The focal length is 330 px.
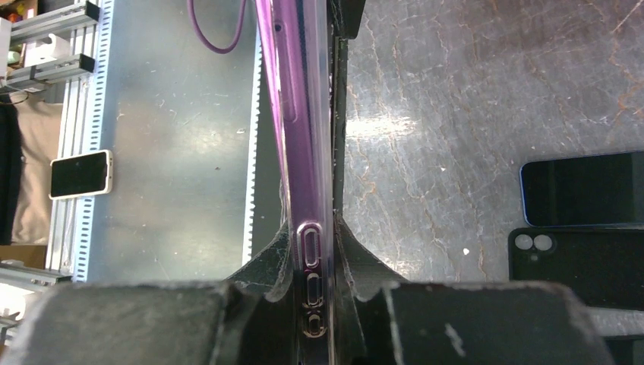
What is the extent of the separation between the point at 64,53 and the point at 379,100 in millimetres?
691

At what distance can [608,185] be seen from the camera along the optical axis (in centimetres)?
32.8

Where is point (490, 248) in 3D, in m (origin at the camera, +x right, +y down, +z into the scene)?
(0.191, 0.073, 0.366)

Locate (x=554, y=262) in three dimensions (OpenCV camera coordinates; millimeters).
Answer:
(244, 83, 340)

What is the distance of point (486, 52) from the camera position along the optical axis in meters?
0.39

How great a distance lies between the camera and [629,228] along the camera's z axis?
322 mm

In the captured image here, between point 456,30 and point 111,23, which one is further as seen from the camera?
point 111,23

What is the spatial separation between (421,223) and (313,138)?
356 millimetres

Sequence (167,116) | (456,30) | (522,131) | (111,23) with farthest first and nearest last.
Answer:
(111,23) > (167,116) > (456,30) > (522,131)

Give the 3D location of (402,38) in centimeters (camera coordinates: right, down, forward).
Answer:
(10.6, -18.9, 42.4)

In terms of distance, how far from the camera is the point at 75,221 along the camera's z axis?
2.049 ft

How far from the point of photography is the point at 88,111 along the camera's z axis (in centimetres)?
64.2

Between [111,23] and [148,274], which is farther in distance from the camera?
[111,23]

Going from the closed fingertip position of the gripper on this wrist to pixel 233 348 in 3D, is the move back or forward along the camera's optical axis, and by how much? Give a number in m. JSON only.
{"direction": "back", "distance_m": 0.112}

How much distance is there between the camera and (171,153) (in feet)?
1.81

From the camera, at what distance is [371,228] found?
41.8 cm

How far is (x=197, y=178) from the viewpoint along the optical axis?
525 mm

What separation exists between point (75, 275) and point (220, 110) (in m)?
0.43

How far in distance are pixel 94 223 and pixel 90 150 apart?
0.467ft

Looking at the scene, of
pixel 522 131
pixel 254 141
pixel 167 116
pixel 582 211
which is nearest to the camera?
pixel 582 211

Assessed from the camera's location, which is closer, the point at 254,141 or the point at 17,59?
the point at 254,141

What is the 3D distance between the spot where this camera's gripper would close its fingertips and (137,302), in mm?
117

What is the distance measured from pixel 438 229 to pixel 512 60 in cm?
21.3

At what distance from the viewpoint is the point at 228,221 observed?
0.49m

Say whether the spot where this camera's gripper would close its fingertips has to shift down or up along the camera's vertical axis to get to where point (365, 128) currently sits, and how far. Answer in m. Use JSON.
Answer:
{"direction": "up", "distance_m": 0.090}

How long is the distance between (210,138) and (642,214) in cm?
54.1

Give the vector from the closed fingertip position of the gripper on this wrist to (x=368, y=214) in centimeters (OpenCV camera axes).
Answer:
(6.3, 2.2, 27.1)
